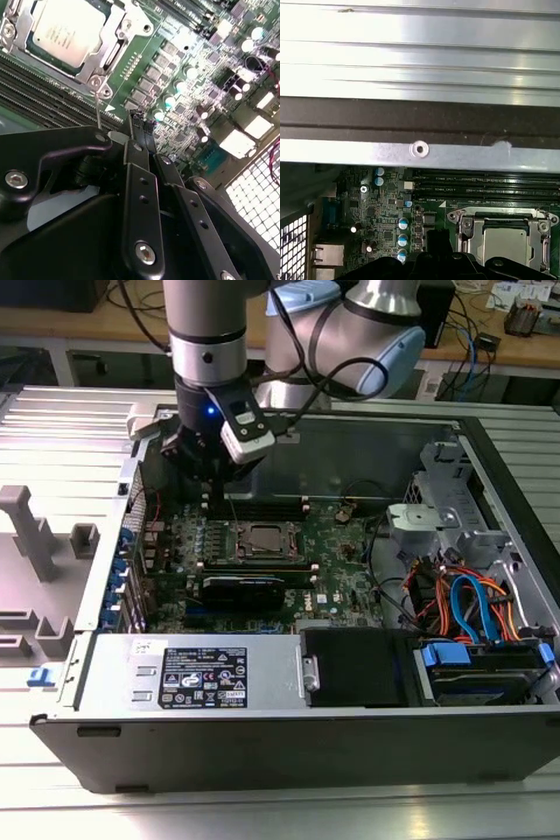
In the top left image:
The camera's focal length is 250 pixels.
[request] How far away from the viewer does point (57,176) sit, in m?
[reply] ~0.103m
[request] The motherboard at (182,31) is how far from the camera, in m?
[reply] ~0.181m
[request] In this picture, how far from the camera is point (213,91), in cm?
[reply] ~20.4cm
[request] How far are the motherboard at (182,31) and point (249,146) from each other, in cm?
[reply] ~9.8cm
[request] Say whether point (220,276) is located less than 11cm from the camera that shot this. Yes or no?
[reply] yes
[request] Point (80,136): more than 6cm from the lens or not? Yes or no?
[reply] yes
